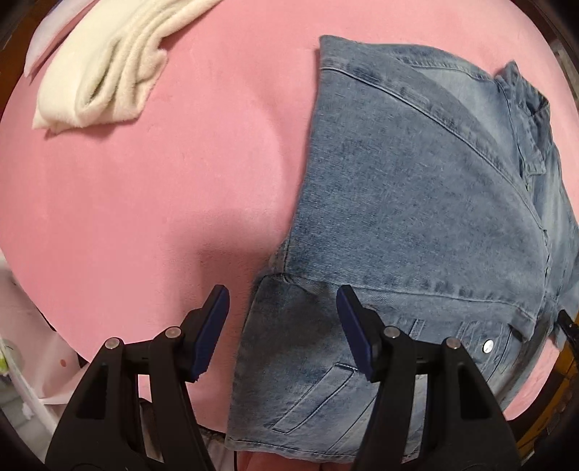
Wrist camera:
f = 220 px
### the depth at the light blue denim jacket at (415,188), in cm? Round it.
Approximately 15 centimetres.

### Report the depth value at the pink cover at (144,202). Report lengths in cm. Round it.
Approximately 17 centimetres.

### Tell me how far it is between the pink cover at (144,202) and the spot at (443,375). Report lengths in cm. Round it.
Approximately 23 centimetres.

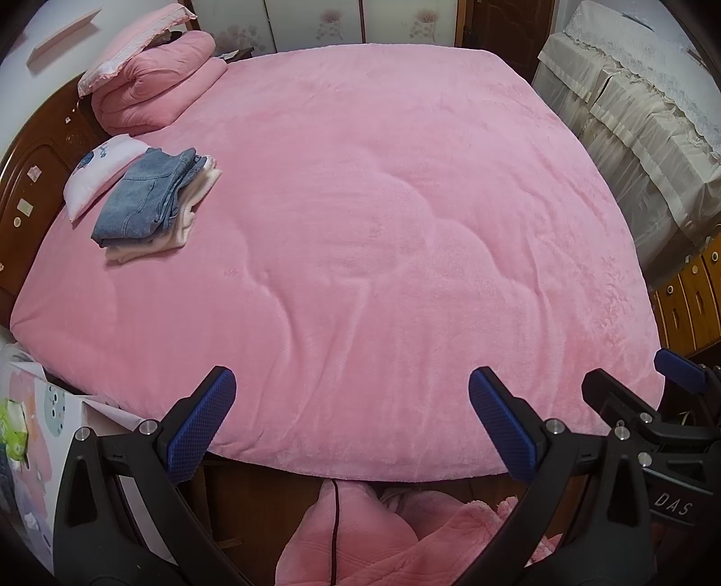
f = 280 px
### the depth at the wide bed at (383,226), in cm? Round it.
Approximately 53 centimetres.

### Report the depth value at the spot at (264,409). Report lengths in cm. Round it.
Approximately 39 centimetres.

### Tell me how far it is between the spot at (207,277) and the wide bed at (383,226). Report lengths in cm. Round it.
Approximately 37 centimetres.

